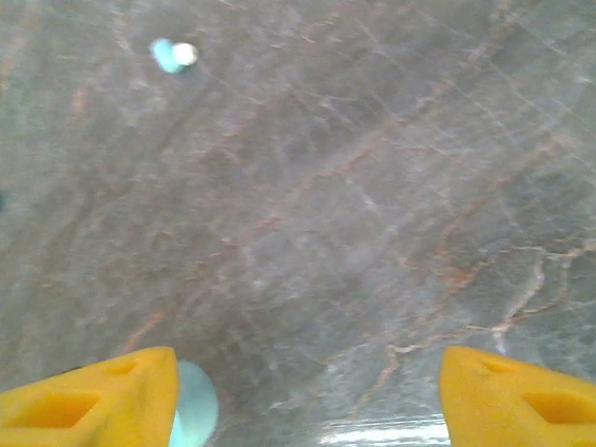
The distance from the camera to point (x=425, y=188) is 181mm.
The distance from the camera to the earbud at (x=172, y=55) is 237mm.
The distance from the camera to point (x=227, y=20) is 230mm.
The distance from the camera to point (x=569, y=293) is 156mm.
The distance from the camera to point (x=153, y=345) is 276mm.
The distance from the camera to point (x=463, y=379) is 80mm.
